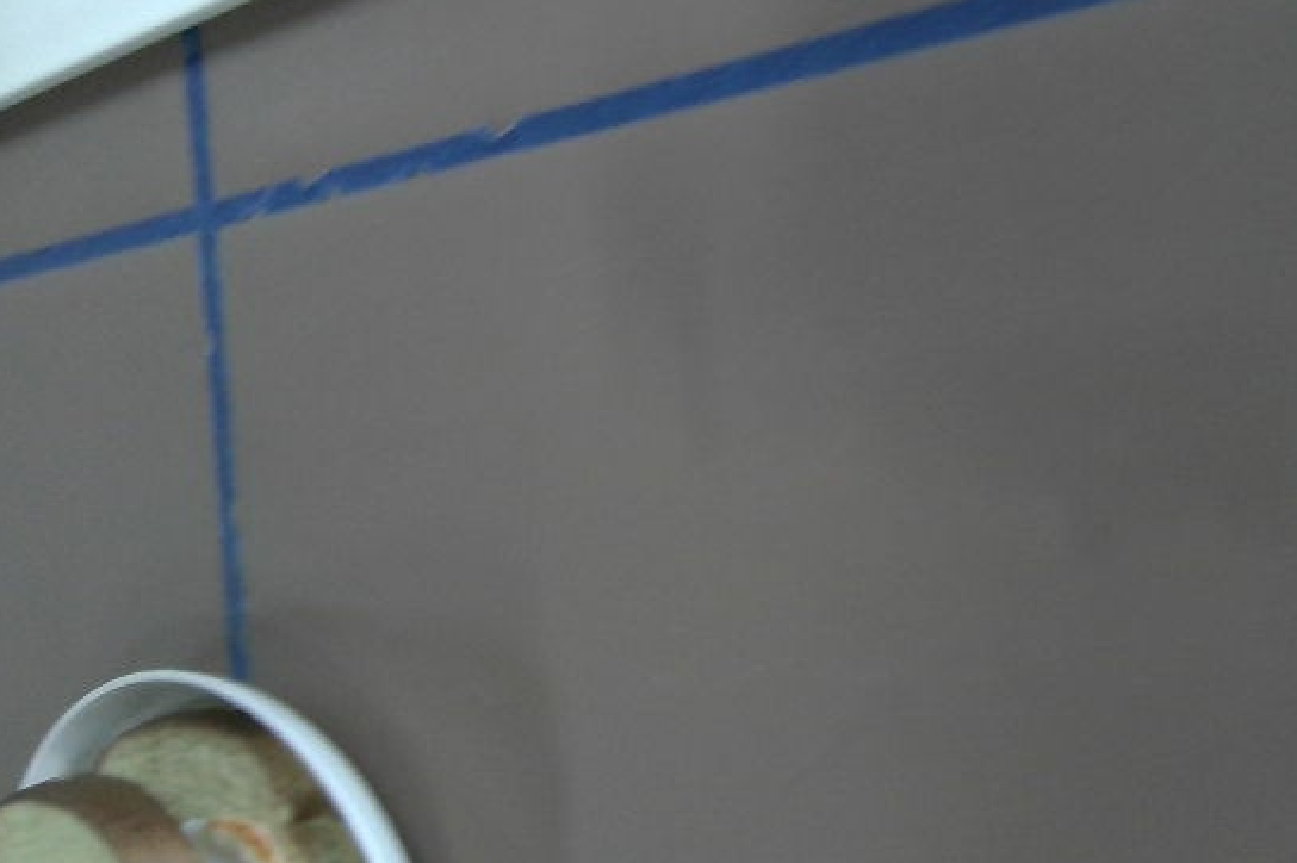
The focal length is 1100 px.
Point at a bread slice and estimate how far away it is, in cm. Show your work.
Position in the image: (213, 764)
Edge pixels: (209, 818), (215, 710)
Size in pixels = √((215 - 209)² + (818 - 710)²) = 108 px
Real size ≈ 3.3 cm
Distance = focal length × real size / size in pixels = 1100 × 3.3 / 108 = 33.6 cm
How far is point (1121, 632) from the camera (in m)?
0.26
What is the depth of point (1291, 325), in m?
0.25
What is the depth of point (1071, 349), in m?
0.27
